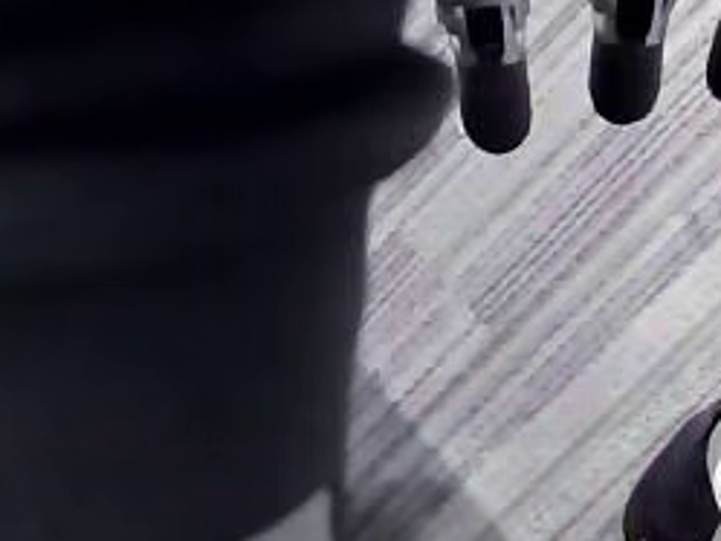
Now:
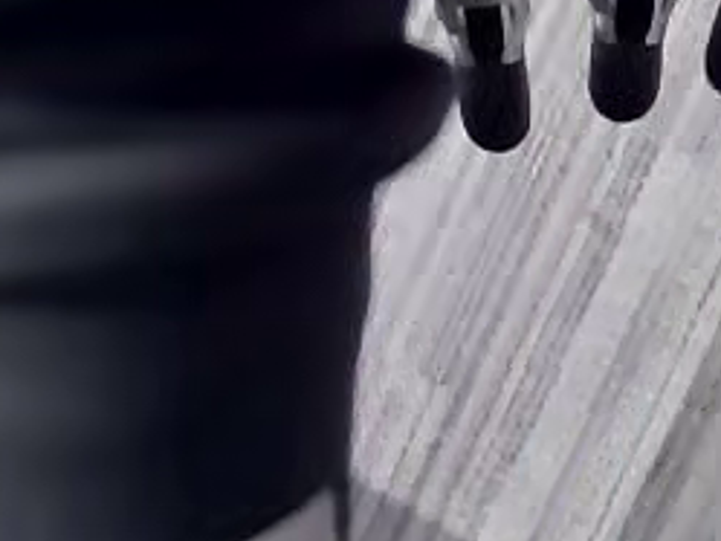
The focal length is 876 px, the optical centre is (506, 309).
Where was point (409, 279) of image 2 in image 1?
[493, 212]
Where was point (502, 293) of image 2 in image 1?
[576, 259]
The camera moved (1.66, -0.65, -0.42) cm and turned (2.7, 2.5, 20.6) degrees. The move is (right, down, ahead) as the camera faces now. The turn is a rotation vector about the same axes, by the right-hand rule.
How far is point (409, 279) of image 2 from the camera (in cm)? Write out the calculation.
Same point in image 1: (493, 212)
Lens distortion: small
Without the rotation = (493, 212) rotated by (-2.7, -2.5, -20.6) degrees = (430, 270)
Disparity in x = 430 − 409 = 21 px
Pixels from centre = 430 − 506 = -76 px
Depth = (focal length × move right − pixels from centre × move ahead) / disparity = (876 × 1.66 − (-76) × (-0.42)) / 21 = (1454.16 − 31.92) / 21 = 1422.24 / 21 = 67.7 cm
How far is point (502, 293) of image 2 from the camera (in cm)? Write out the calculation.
Same point in image 1: (576, 259)
Lens distortion: small
Without the rotation = (576, 259) rotated by (-2.7, -2.5, -20.6) degrees = (524, 285)
Disparity in x = 524 − 502 = 22 px
Pixels from centre = 524 − 506 = 18 px
Depth = (focal length × move right − pixels from centre × move ahead) / disparity = (876 × 1.66 − 18 × (-0.42)) / 22 = (1454.16 − (-7.56)) / 22 = 1461.72 / 22 = 66.4 cm
